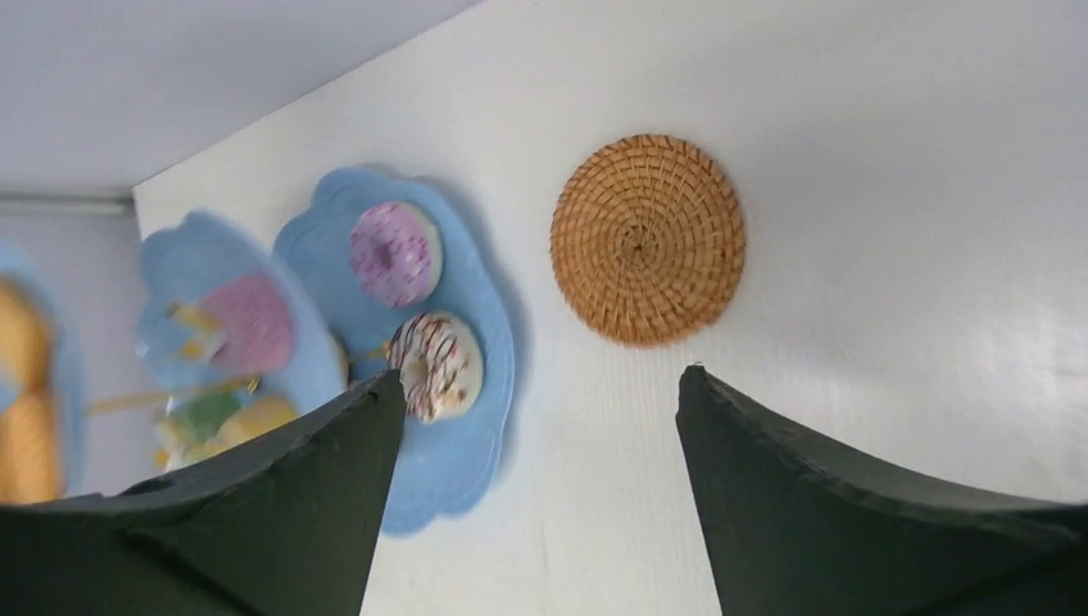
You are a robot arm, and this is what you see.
estimated width of the brown coaster (millimeters) ... 105
which farther the white chocolate-drizzled donut seen at column 436, row 358 or the brown coaster ... white chocolate-drizzled donut
direct distance the purple donut seen at column 394, row 244–the white chocolate-drizzled donut seen at column 436, row 358 (millimeters) ... 76
